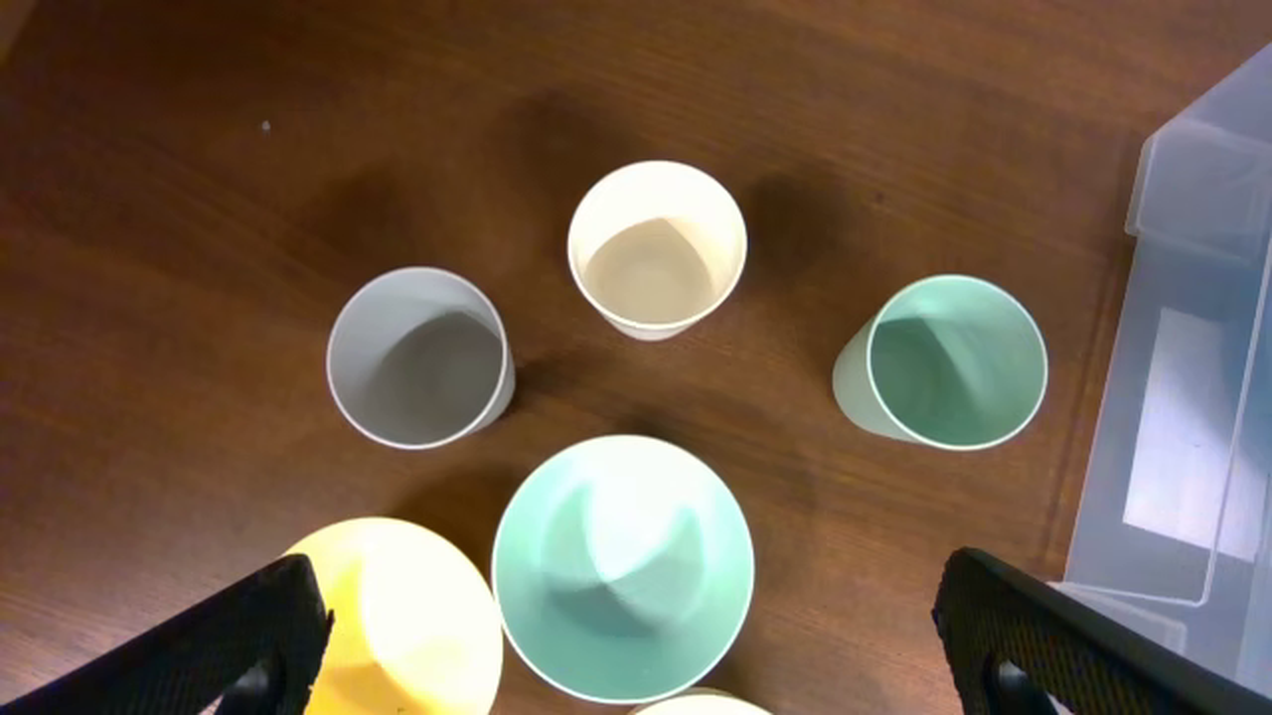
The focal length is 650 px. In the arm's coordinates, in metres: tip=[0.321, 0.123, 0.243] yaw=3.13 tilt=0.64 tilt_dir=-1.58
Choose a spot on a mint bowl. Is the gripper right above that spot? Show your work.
Mint bowl: pixel (625, 569)
Going straight down, the gripper lands at: (633, 508)
Offset right in the image ≈ -0.004 m
Offset up in the image ≈ -0.031 m
Image right, in the arm's axes = (cos(yaw), sin(yaw)) = (cos(3.13), sin(3.13)) = (-1.000, 0.012)
Image up, in the arm's axes = (-sin(yaw), cos(yaw)) = (-0.012, -1.000)
Move = offset right * image right + offset up * image up = -0.004 * (-1.000, 0.012) + (-0.031) * (-0.012, -1.000) = (0.004, 0.031) m
Target = tip + move = (0.321, 0.123) + (0.004, 0.031) = (0.325, 0.154) m
Distance to move = sqrt(0.004^2 + 0.031^2) = 0.031 m
Lined up (within 0.02 m)? 0.031 >= 0.02, so no
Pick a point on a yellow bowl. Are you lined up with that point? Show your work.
Yellow bowl: pixel (398, 628)
Going straight down, the gripper lands at: (633, 508)
Offset right in the image ≈ -0.120 m
Offset up in the image ≈ -0.062 m
Image right, in the arm's axes = (cos(yaw), sin(yaw)) = (cos(3.13), sin(3.13)) = (-1.000, 0.012)
Image up, in the arm's axes = (-sin(yaw), cos(yaw)) = (-0.012, -1.000)
Move = offset right * image right + offset up * image up = -0.120 * (-1.000, 0.012) + (-0.062) * (-0.012, -1.000) = (0.121, 0.061) m
Target = tip + move = (0.321, 0.123) + (0.121, 0.061) = (0.442, 0.184) m
Distance to move = sqrt(0.121^2 + 0.061^2) = 0.136 m
Lined up (within 0.02 m)? 0.136 >= 0.02, so no
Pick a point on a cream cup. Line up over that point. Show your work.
Cream cup: pixel (656, 249)
Going straight down, the gripper lands at: (633, 508)
Offset right in the image ≈ 0.011 m
Offset up in the image ≈ 0.143 m
Image right, in the arm's axes = (cos(yaw), sin(yaw)) = (cos(3.13), sin(3.13)) = (-1.000, 0.012)
Image up, in the arm's axes = (-sin(yaw), cos(yaw)) = (-0.012, -1.000)
Move = offset right * image right + offset up * image up = 0.011 * (-1.000, 0.012) + 0.143 * (-0.012, -1.000) = (-0.013, -0.143) m
Target = tip + move = (0.321, 0.123) + (-0.013, -0.143) = (0.308, -0.020) m
Distance to move = sqrt((-0.013)^2 + (-0.143)^2) = 0.144 m
Lined up before moving (within 0.02 m)? 0.144 >= 0.02, so no
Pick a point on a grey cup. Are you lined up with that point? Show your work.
Grey cup: pixel (416, 358)
Going straight down, the gripper lands at: (633, 508)
Offset right in the image ≈ -0.119 m
Offset up in the image ≈ 0.079 m
Image right, in the arm's axes = (cos(yaw), sin(yaw)) = (cos(3.13), sin(3.13)) = (-1.000, 0.012)
Image up, in the arm's axes = (-sin(yaw), cos(yaw)) = (-0.012, -1.000)
Move = offset right * image right + offset up * image up = -0.119 * (-1.000, 0.012) + 0.079 * (-0.012, -1.000) = (0.118, -0.080) m
Target = tip + move = (0.321, 0.123) + (0.118, -0.080) = (0.439, 0.043) m
Distance to move = sqrt(0.118^2 + (-0.080)^2) = 0.143 m
Lined up (within 0.02 m)? 0.143 >= 0.02, so no
